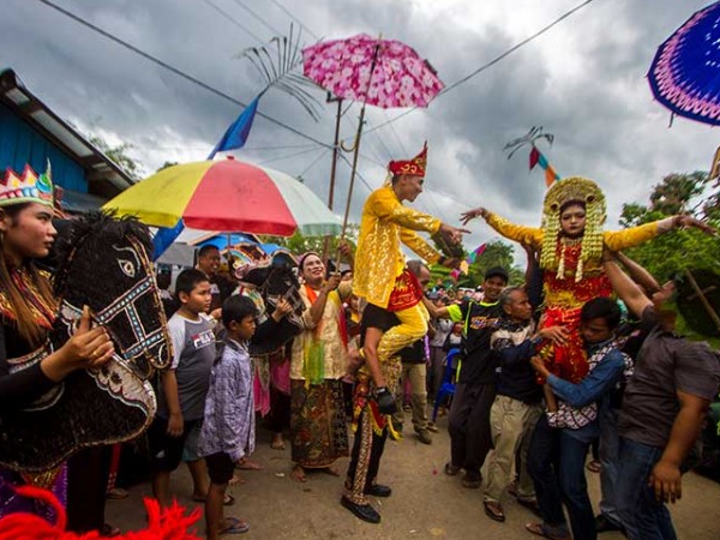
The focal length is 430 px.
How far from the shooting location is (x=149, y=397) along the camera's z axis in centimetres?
130

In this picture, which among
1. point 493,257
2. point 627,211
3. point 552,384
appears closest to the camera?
point 552,384

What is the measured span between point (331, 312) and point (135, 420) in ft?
9.89

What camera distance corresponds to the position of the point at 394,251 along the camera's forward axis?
11.2 feet

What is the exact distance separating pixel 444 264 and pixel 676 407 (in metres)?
1.63

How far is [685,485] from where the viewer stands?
189 inches

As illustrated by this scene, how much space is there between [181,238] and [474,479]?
8645 millimetres

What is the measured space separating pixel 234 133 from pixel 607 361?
4.35 meters

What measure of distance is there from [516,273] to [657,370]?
90.4ft

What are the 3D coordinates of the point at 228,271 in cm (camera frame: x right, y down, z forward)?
(-193, 3, 628)

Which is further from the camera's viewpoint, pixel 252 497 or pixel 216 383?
pixel 252 497

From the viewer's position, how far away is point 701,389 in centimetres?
239

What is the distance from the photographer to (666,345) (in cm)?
257

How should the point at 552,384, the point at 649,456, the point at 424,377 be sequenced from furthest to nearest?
the point at 424,377 → the point at 552,384 → the point at 649,456

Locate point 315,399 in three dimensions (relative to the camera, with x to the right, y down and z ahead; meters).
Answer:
(-0.44, 1.23, 4.13)

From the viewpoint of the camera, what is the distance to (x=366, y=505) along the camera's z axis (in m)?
3.52

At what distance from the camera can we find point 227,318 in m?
3.06

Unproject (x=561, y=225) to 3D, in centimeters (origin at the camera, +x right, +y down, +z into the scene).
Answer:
(142, -32, 316)

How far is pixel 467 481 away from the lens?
4.31 metres

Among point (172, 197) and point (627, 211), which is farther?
point (627, 211)

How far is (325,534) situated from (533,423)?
1940 mm

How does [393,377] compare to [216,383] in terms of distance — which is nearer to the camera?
[216,383]

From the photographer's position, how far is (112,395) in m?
1.28
